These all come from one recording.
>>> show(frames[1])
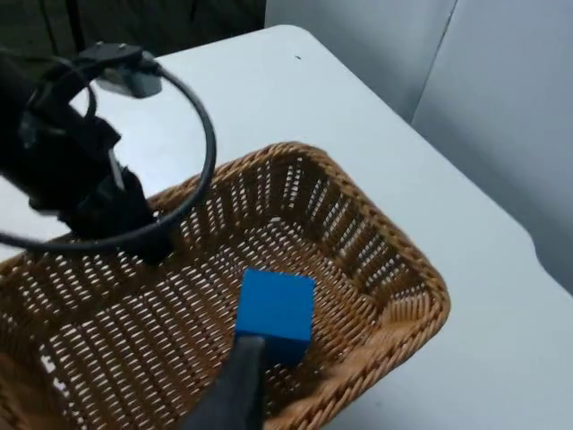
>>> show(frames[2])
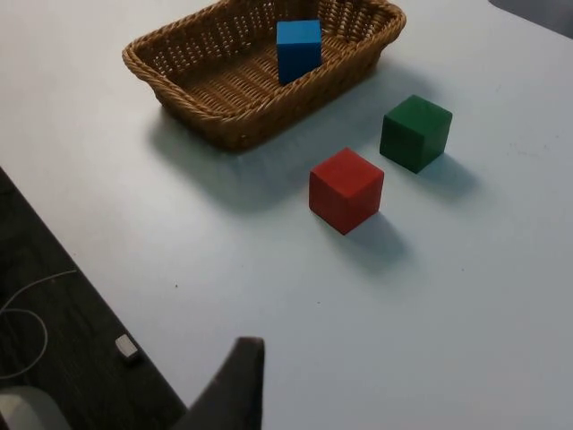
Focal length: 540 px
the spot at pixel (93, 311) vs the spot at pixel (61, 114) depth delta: 68.9 centimetres
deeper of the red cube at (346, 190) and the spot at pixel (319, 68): the spot at pixel (319, 68)
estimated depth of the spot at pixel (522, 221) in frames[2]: 51.8 centimetres
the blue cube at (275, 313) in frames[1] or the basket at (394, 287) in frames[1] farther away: the basket
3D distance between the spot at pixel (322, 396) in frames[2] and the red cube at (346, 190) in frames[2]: 17.6 centimetres
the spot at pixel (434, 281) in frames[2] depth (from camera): 47.3 centimetres
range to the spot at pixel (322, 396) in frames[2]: 40.6 centimetres
